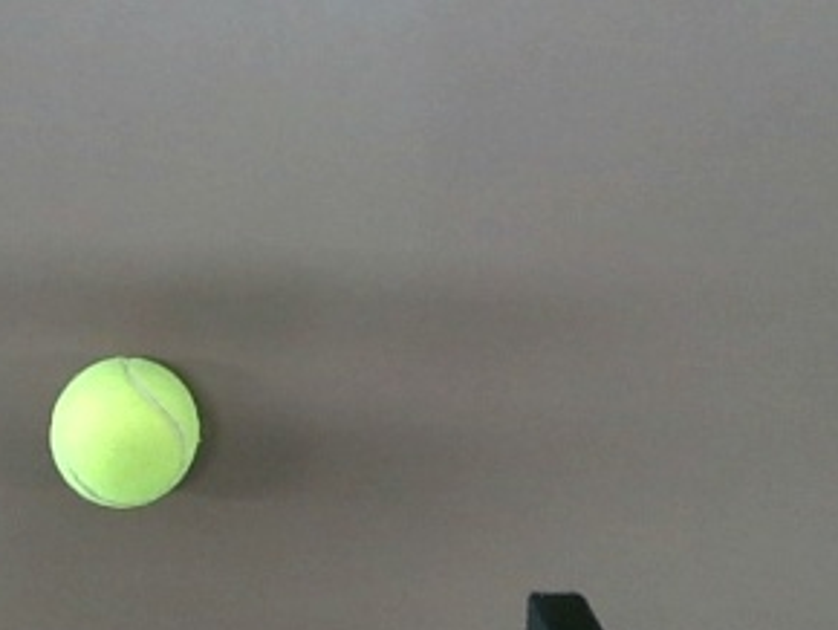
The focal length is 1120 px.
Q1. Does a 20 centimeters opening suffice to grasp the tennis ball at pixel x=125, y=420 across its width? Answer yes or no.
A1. Yes.

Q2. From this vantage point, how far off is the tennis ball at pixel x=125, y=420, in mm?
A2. Its depth is about 502 millimeters.

